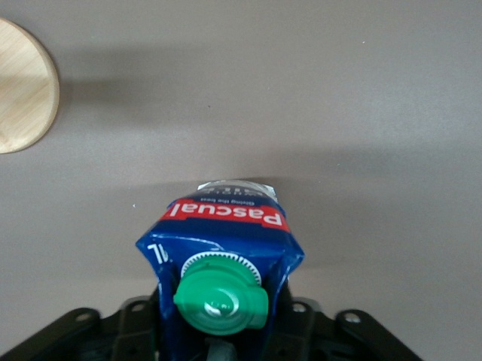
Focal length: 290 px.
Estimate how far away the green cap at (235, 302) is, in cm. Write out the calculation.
Real span: about 3.4 cm
Edges: (181, 279), (267, 316)
Span in pixels = sqrt((267 - 181)^2 + (316 - 279)^2) = 94 px
Distance = focal length * real span / span in pixels = 290 * 3.4 / 94 = 10.5 cm
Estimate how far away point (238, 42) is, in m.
0.276
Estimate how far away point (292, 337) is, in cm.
9.1
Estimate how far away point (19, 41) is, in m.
0.260
